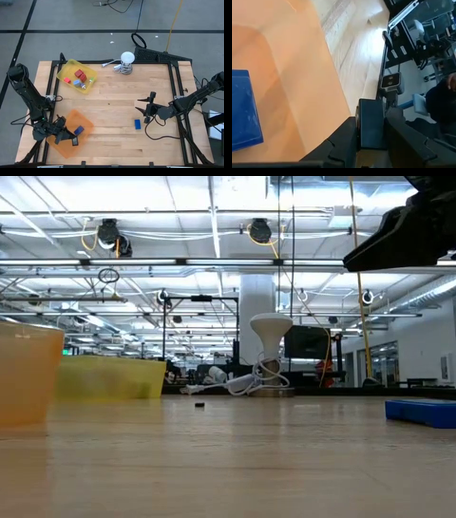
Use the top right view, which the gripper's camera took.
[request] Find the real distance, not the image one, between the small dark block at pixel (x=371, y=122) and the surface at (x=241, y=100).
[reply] 0.101 meters
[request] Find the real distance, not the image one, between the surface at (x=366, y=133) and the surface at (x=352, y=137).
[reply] 0.018 meters
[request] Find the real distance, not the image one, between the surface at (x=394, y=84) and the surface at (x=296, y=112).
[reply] 0.226 meters
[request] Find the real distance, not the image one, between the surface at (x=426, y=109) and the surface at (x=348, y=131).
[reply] 0.863 meters
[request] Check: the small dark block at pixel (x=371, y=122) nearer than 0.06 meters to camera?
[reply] No
